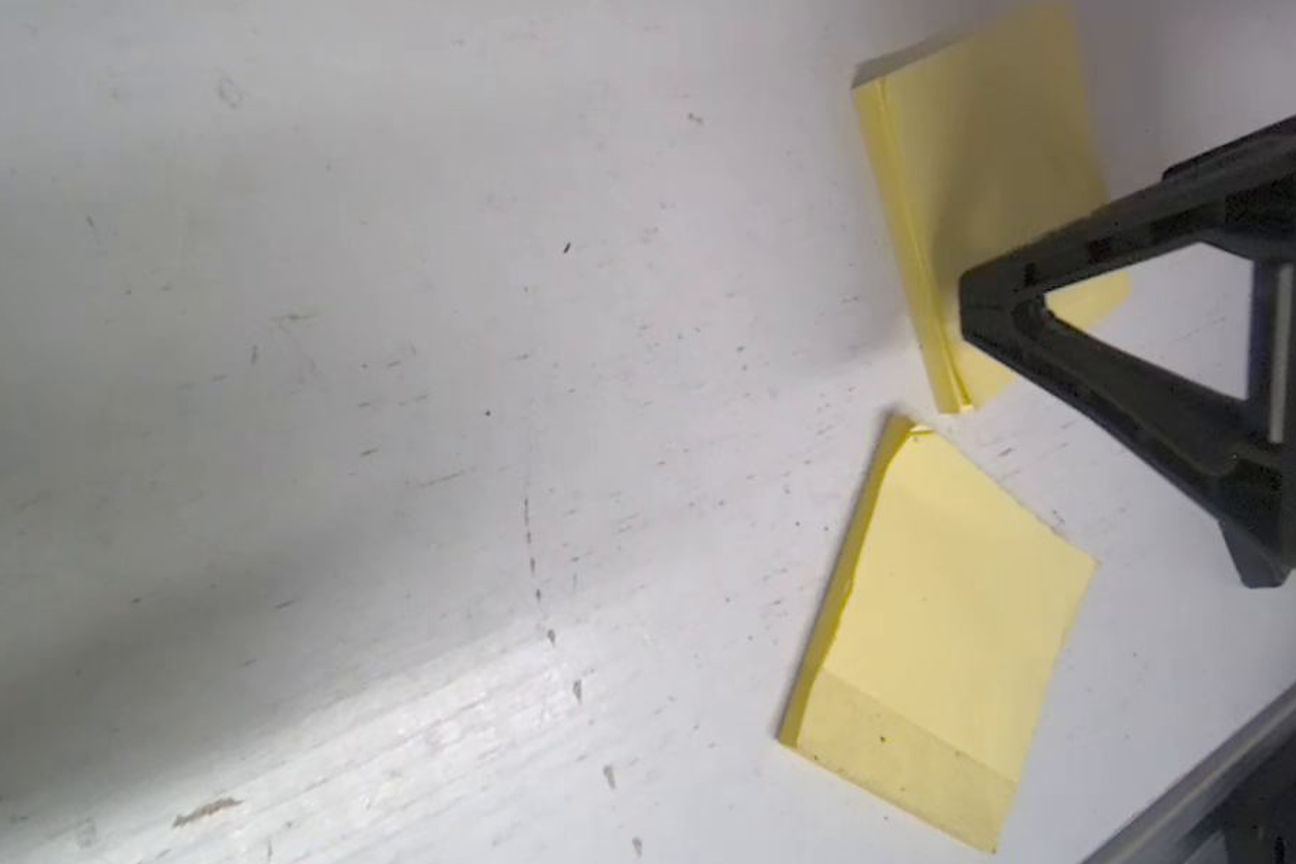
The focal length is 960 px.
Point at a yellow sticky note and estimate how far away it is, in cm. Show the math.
Location: (954, 597)
Edges: (883, 797), (996, 483)
Apparent size = sqrt((996 - 883)**2 + (797 - 483)**2) = 334 px
Actual size ~ 7.7 cm
Depth = focal length * actual size / apparent size = 960 * 7.7 / 334 = 22.1 cm
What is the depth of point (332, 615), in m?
0.163
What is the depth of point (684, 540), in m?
0.199
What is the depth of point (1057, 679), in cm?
26.1
